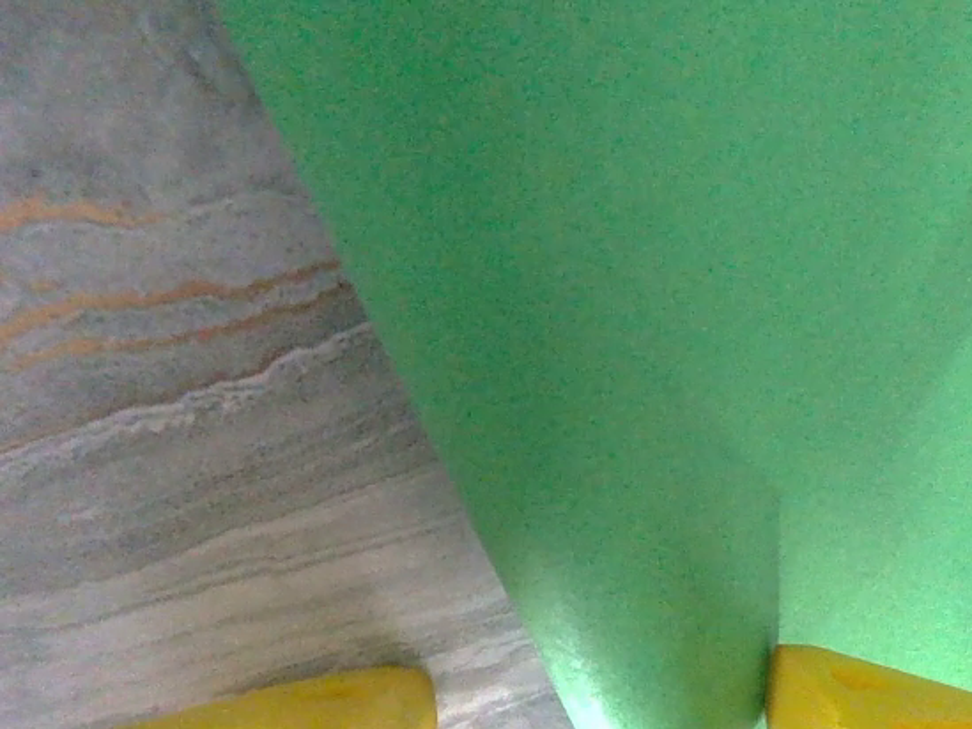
> Do I correct left or right to get aligned with the thin folded paper sheet seen at column 709, row 266?
right
> How far away from the viewer does the thin folded paper sheet seen at column 709, row 266 sit? [centimetres]
7
> State the up/down offset of the thin folded paper sheet seen at column 709, row 266 from the gripper's pointing line in the tool frame. [centimetres]
up: 6
